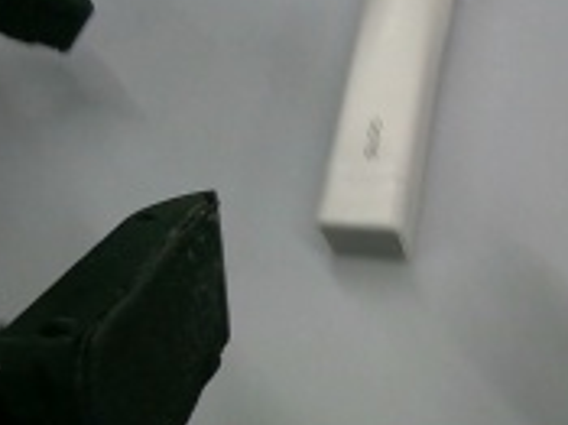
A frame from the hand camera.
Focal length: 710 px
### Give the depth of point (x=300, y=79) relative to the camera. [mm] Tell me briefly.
Somewhere near 199 mm.

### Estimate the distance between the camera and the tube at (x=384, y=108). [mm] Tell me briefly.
Estimated at 163 mm.

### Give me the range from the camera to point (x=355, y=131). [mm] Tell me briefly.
Depth: 162 mm.

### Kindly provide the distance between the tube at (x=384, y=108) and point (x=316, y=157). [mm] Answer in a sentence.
They're about 28 mm apart.

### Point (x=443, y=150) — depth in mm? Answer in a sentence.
Point (x=443, y=150) sits about 175 mm away.

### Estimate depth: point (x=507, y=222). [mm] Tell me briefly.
Approximately 161 mm.

